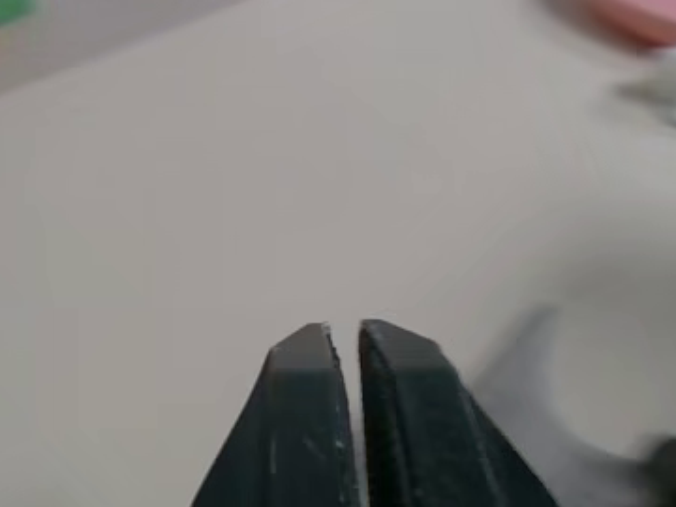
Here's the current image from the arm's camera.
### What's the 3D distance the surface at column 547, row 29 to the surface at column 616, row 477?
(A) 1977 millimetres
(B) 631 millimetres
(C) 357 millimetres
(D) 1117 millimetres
C

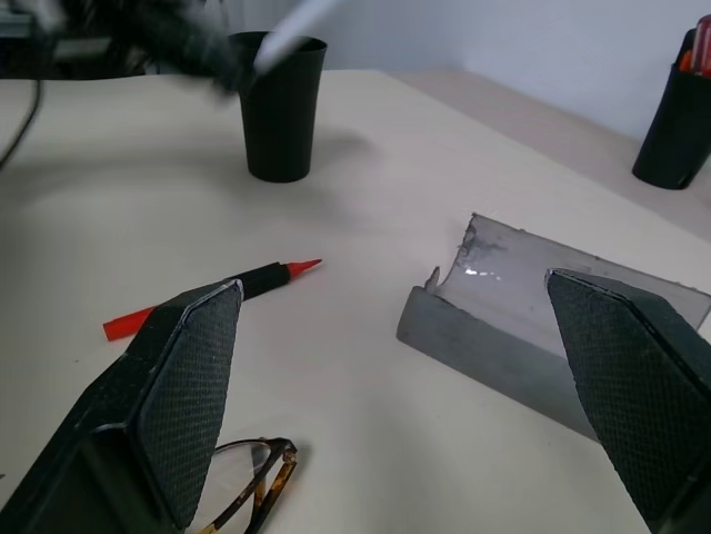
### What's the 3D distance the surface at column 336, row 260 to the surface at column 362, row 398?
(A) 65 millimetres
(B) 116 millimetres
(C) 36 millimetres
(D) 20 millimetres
B

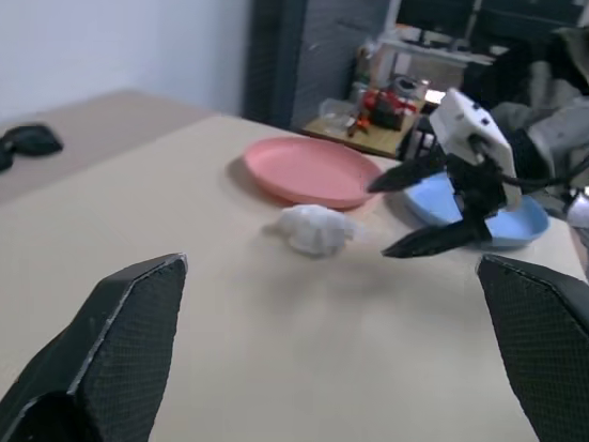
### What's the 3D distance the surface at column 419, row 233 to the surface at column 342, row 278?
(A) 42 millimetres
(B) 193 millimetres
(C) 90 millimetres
C

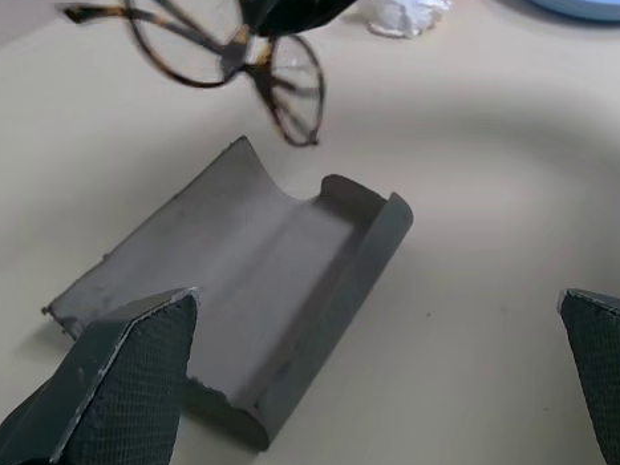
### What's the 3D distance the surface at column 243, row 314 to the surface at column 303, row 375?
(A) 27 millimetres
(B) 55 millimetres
B

